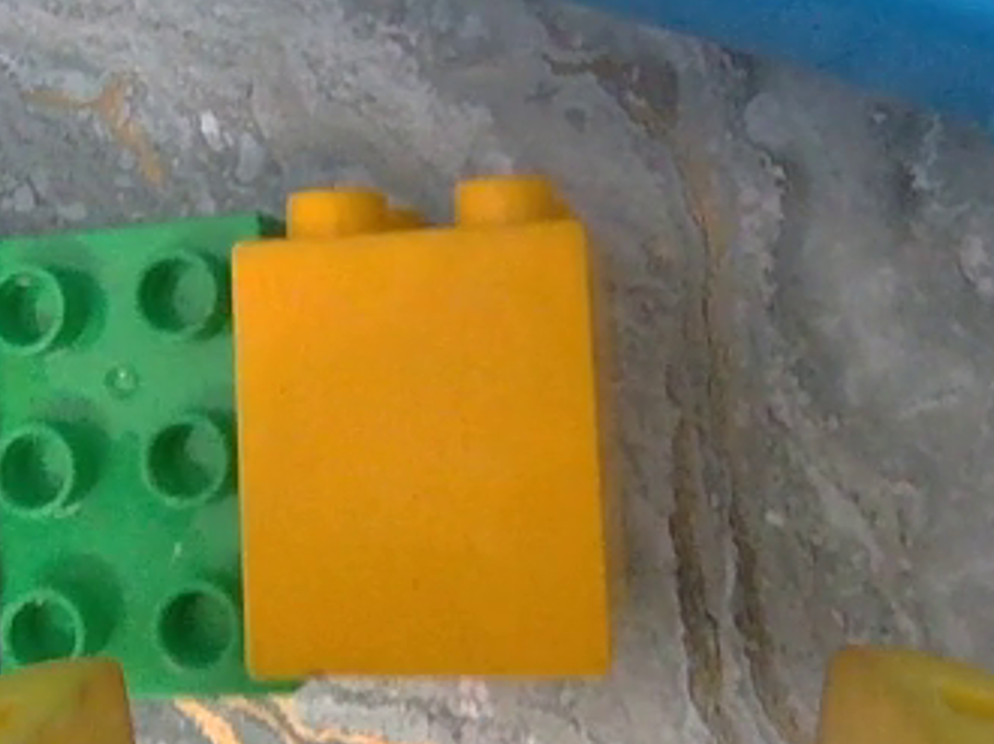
Query: Would it be false to say the green lego at (x=103, y=323) is to the right of the orange-yellow brick at (x=423, y=504) from the camera's view?
a) yes
b) no
Result: a
Query: When a scanner sweeps this picture from top to bottom, does it reach the orange-yellow brick at (x=423, y=504) earlier than the green lego at (x=103, y=323)?
a) no
b) yes
Result: a
Query: If the orange-yellow brick at (x=423, y=504) is towed to the left on screen, is it being pulled toward the green lego at (x=103, y=323)?
a) yes
b) no
Result: a
Query: In image coordinates where y increases downward, which object has the bigger y value: the orange-yellow brick at (x=423, y=504) or the green lego at (x=103, y=323)?
a) the orange-yellow brick
b) the green lego
Result: a
